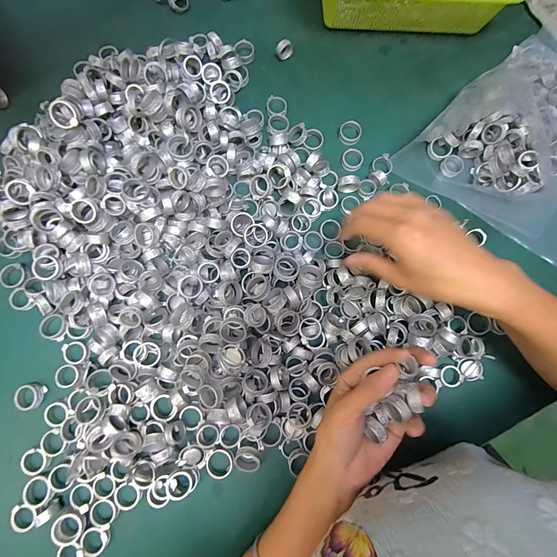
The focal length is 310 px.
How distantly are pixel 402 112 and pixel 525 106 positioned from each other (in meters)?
0.141

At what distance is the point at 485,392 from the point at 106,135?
1.714 ft

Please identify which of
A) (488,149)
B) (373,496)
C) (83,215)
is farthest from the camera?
(488,149)

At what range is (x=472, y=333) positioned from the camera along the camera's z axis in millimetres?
349

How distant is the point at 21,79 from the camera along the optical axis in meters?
0.413

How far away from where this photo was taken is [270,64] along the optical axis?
1.375 ft

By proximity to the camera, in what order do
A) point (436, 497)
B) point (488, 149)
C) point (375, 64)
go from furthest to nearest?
point (375, 64) > point (488, 149) > point (436, 497)

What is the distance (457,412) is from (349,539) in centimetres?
19.7

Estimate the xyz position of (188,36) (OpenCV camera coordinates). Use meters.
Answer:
(-0.120, -0.322, 0.415)

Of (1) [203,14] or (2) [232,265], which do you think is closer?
(2) [232,265]

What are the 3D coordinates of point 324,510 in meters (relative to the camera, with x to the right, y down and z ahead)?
(0.039, 0.193, 0.260)

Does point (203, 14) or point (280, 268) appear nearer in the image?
point (280, 268)

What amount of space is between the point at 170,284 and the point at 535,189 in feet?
1.445

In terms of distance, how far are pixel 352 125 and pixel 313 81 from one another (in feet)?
0.296

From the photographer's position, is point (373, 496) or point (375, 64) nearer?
point (373, 496)

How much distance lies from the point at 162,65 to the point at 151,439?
412 mm

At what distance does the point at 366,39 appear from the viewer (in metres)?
0.433

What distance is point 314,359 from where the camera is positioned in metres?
0.337

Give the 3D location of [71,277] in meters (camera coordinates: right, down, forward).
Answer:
(-0.229, -0.001, 0.344)

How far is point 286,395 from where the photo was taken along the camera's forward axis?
1.075 ft

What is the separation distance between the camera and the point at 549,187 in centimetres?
36.9

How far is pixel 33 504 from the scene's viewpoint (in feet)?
1.040

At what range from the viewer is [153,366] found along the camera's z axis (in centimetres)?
33.3
